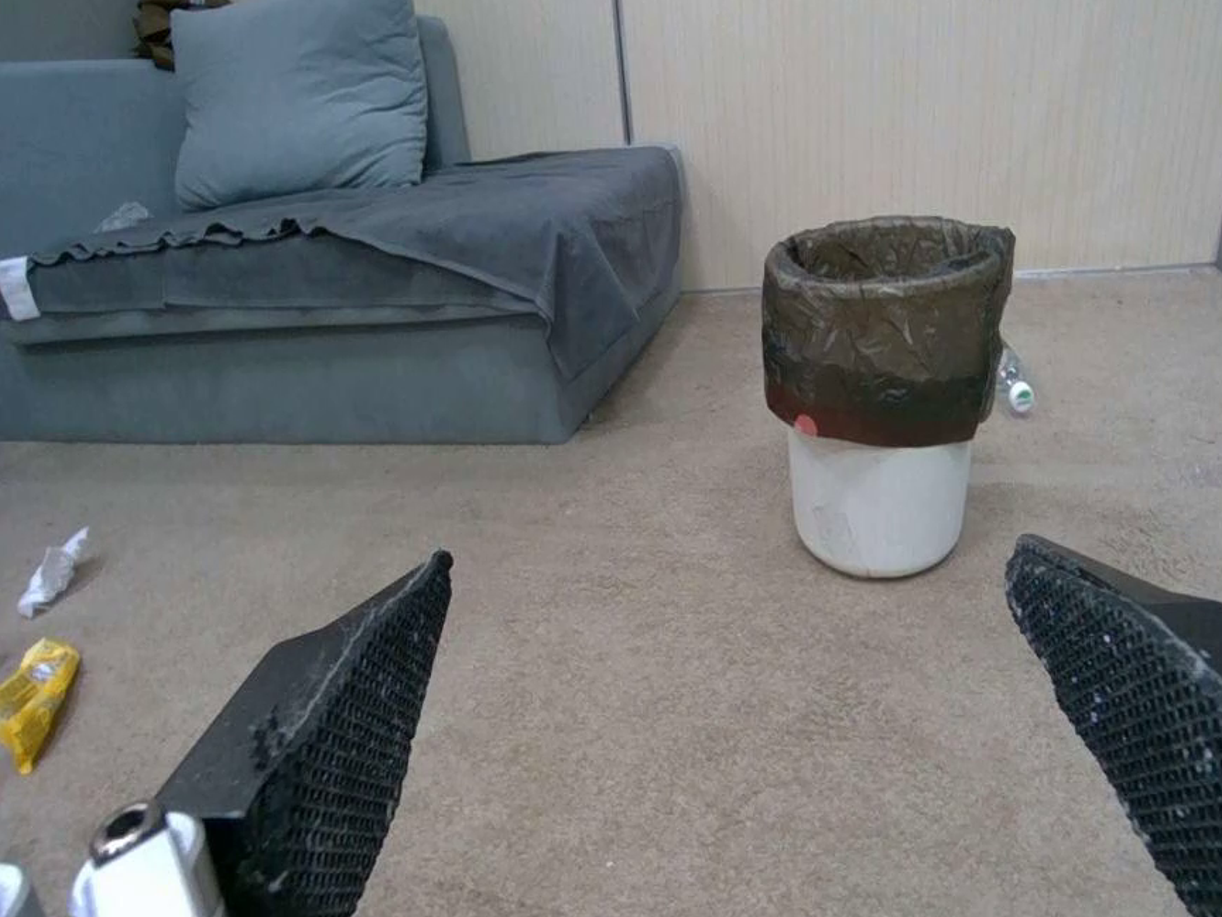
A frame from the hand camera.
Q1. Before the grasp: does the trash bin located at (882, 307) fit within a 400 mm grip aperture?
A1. yes

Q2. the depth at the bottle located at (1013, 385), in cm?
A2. approximately 102 cm

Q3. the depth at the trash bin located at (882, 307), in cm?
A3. approximately 63 cm

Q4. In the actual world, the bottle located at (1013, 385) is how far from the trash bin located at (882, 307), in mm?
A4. approximately 502 mm

